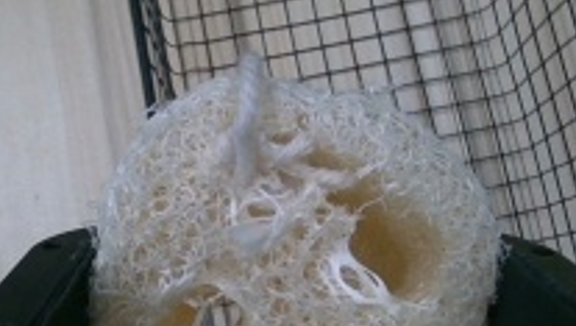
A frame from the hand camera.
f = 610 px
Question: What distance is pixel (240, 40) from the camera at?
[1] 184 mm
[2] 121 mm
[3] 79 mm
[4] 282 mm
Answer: [4]

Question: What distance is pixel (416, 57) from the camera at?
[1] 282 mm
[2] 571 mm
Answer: [1]

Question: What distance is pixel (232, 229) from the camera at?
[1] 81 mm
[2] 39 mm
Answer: [1]

